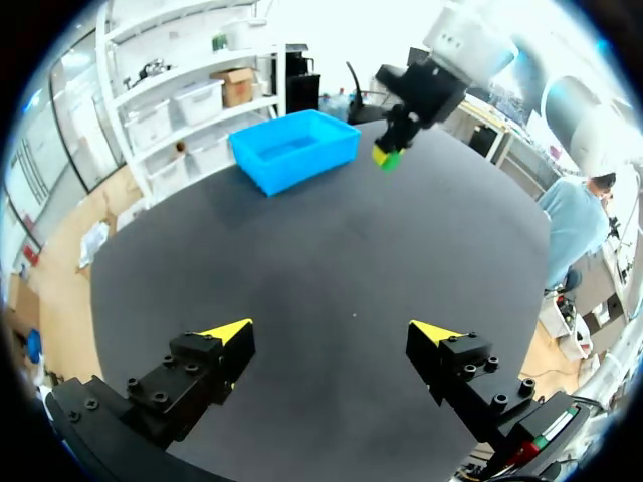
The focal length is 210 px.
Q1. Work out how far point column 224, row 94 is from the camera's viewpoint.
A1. Approximately 99.4 cm

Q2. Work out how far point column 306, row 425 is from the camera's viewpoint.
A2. Approximately 16.8 cm

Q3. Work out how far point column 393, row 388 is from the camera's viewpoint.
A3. Approximately 19.8 cm

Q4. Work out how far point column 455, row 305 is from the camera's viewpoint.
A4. Approximately 26.3 cm

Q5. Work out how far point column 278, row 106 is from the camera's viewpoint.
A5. Approximately 127.5 cm

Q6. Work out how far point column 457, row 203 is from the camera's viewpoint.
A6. Approximately 40.3 cm

